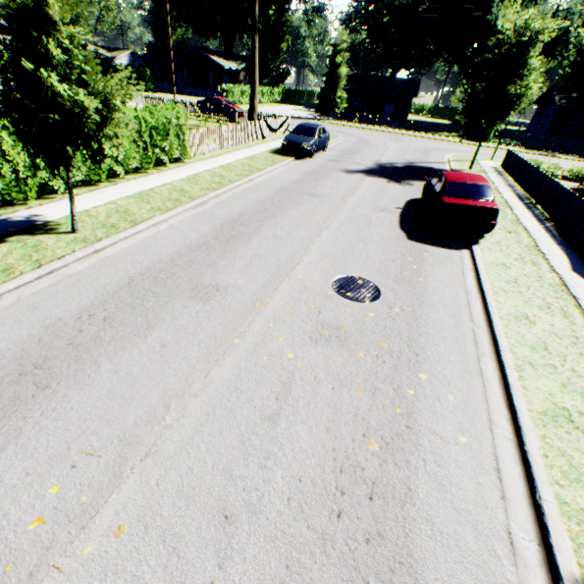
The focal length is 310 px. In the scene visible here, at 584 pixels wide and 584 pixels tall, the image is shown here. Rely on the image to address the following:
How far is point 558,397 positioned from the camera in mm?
5008

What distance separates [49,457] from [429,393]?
16.7 ft

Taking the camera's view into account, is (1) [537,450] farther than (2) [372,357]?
No

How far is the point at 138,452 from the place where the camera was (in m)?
3.65

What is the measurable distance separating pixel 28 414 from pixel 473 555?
532 cm

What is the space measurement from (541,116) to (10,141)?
62979 millimetres

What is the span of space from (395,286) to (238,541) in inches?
234

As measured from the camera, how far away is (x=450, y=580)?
3026 mm

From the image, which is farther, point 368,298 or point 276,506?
point 368,298

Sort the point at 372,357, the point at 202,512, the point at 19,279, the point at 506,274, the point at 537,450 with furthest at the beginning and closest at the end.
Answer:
the point at 506,274 > the point at 19,279 > the point at 372,357 > the point at 537,450 > the point at 202,512

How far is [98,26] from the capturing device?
77.9 m

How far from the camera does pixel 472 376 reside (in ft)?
17.5

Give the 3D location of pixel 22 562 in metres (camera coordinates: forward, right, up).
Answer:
(2.74, -2.41, -2.42)

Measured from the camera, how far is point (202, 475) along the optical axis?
353 centimetres

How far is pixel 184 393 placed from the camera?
440 cm

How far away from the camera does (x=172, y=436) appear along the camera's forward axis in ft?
12.7

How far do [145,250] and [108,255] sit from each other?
82 cm

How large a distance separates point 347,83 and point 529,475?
56.5m

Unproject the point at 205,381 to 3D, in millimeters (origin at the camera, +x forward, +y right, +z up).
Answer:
(4604, -1279, -1319)

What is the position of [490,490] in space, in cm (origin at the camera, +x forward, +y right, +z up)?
(379, 236, -237)

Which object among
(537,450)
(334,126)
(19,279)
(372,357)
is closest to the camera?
(537,450)

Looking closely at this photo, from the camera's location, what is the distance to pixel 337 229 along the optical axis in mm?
10089

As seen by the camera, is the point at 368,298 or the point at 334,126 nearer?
the point at 368,298
